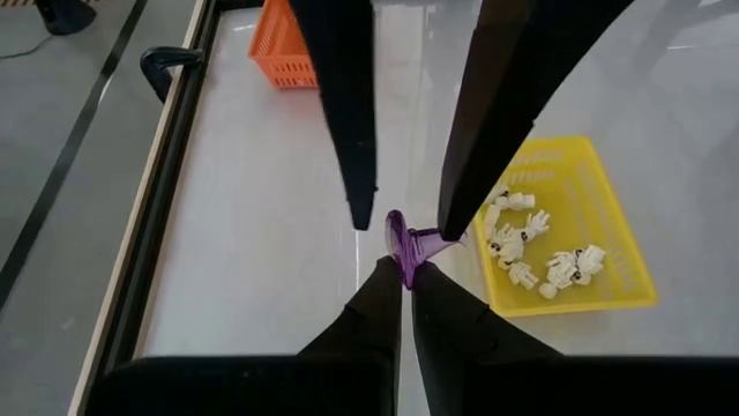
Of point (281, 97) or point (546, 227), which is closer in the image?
point (546, 227)

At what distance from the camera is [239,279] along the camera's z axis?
34.1 centimetres

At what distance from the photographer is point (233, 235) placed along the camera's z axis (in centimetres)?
36.4

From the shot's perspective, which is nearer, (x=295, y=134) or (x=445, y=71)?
(x=295, y=134)

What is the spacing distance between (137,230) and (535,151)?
38.2cm

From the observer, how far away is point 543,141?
0.330 m

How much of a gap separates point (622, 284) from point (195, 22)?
597 mm

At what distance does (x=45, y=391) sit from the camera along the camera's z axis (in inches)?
43.27

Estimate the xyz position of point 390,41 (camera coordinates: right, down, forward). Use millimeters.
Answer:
(24, -228, 498)

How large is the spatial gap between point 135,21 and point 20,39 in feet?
2.094

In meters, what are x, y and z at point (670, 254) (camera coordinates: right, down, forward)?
(0.261, 0.038, 0.325)

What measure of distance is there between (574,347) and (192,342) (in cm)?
31.3

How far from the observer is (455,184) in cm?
8.8

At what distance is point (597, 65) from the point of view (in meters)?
0.446

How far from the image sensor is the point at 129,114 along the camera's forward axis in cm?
173.2

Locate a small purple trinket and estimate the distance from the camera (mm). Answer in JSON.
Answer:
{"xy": [407, 240], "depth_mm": 106}

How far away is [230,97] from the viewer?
463mm

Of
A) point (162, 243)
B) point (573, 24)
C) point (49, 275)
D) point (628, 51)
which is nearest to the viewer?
point (573, 24)
